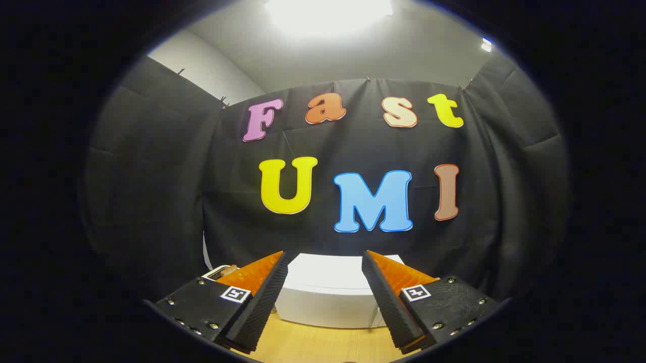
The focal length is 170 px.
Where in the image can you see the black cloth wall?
(152, 191)

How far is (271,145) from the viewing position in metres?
0.810

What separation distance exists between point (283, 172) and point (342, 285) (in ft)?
1.977

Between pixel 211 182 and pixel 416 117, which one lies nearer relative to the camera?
pixel 416 117

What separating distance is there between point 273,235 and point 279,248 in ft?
0.253

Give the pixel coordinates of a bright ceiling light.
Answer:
[328,12]

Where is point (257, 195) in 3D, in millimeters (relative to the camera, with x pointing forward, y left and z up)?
(767, 349, -45)

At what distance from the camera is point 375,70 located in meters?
1.520

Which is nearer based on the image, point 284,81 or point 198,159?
point 198,159

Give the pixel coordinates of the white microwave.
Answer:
[328, 297]

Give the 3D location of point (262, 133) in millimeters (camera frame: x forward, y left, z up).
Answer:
(836, 366, 351)

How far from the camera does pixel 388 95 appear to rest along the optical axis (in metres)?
0.742

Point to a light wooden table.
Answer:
[313,345]

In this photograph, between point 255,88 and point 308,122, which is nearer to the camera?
point 308,122

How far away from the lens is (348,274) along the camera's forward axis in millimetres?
443

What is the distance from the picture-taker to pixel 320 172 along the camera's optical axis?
73.0 cm

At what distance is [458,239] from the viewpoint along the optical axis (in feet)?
1.955

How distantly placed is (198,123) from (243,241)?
2.986ft

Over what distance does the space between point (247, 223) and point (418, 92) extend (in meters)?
1.281

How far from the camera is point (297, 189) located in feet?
2.417

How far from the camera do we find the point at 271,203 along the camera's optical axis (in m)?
0.749
